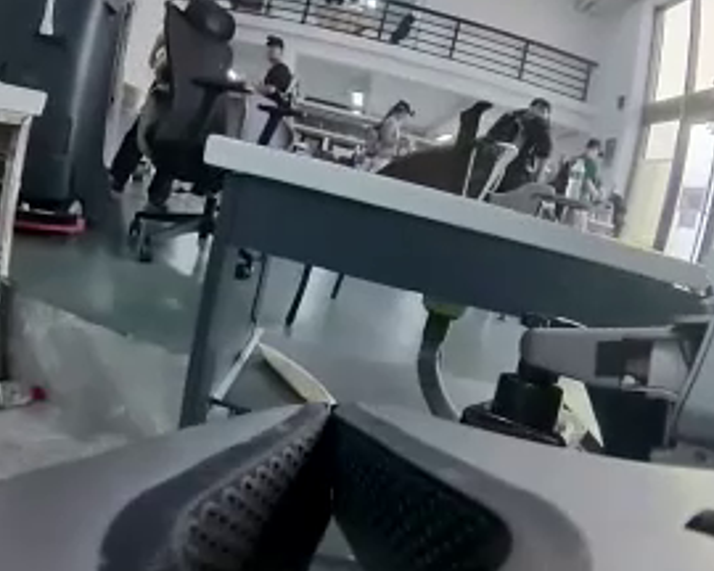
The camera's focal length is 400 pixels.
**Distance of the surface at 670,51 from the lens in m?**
4.47 m

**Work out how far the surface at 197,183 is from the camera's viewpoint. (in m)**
1.49 m

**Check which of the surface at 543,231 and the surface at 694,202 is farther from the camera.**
the surface at 694,202

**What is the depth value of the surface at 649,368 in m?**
0.19 m

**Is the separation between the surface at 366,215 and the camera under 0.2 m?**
no

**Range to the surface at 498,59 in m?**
5.85 m

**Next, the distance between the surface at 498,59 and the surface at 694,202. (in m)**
3.74 m

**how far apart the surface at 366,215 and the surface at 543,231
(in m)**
0.19 m

